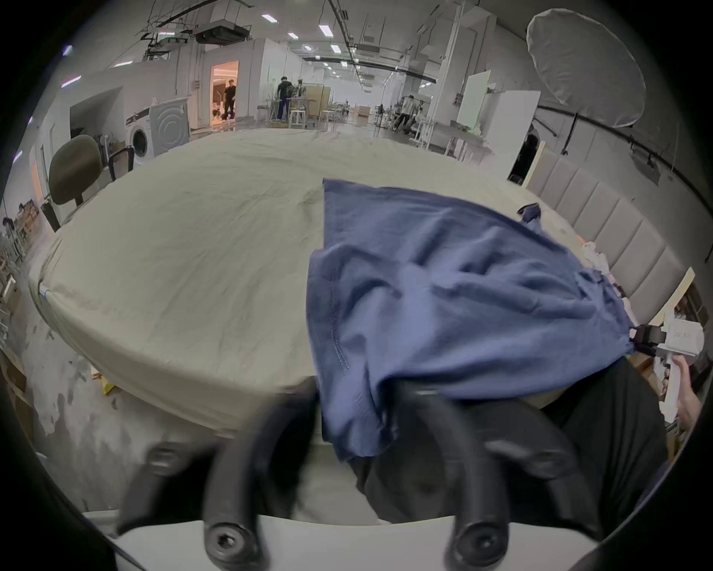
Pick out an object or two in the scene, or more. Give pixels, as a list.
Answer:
- chair (74,170)

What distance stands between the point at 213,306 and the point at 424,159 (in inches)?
30.99

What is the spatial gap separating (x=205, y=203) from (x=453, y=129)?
368.9cm

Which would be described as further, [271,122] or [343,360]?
[271,122]

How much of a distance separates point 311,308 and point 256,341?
46 mm

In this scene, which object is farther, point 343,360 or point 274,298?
point 274,298

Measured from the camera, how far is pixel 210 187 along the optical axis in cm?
27.3

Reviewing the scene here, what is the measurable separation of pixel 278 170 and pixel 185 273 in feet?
0.92

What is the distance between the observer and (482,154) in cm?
275.9

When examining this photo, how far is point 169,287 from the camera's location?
137 mm

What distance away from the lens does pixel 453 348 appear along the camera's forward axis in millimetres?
136

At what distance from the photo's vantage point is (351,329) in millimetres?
149

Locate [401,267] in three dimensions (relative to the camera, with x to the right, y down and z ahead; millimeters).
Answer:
(44, -19, 206)

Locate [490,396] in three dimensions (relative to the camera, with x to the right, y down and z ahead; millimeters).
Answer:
(98, 81, 122)

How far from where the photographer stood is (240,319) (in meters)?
0.14

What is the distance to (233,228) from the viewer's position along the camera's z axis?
20.5 cm

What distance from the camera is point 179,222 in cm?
20.0

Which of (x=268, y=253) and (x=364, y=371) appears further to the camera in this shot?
(x=268, y=253)
